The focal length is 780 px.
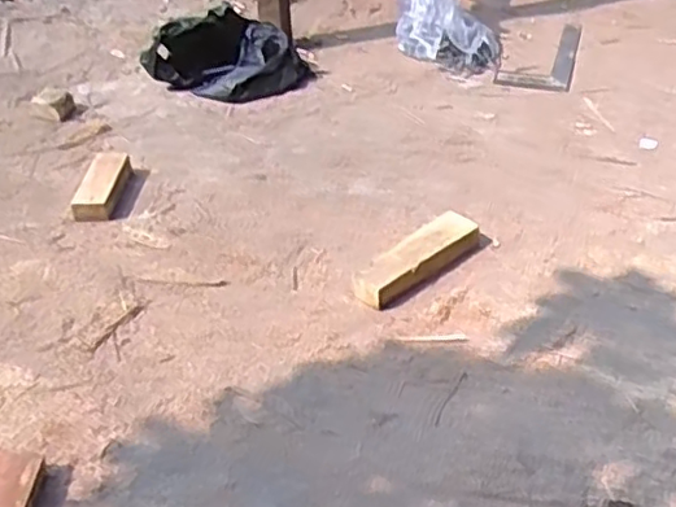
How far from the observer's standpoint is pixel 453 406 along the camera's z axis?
940 millimetres

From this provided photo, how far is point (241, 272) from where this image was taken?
44.76 inches

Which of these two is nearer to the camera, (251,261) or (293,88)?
(251,261)

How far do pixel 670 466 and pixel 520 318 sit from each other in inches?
10.62

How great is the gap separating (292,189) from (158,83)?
0.443m

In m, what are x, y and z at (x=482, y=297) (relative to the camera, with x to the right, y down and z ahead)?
(0.204, 0.062, 1.090)

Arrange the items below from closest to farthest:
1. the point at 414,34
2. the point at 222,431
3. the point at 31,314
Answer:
the point at 222,431 → the point at 31,314 → the point at 414,34

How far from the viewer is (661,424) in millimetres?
923

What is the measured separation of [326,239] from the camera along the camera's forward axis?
47.19 inches

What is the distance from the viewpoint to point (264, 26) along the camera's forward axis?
5.261ft

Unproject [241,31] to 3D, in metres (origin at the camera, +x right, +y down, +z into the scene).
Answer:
(-0.194, -0.451, 1.585)

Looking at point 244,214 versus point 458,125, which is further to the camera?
point 458,125

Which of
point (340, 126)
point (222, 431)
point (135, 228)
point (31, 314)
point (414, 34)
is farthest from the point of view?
point (414, 34)

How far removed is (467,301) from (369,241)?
0.651 feet

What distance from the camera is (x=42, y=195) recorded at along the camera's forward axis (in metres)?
1.275

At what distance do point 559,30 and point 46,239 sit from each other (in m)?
1.204

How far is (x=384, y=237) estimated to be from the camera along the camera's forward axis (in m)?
1.211

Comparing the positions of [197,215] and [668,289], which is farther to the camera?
[197,215]

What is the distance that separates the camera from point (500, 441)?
35.36 inches

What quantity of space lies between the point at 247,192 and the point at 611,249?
0.586 m

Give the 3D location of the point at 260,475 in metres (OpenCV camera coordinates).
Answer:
(-0.087, 0.248, 0.869)

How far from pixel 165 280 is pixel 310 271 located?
8.22 inches

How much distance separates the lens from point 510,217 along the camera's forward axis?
1233 millimetres
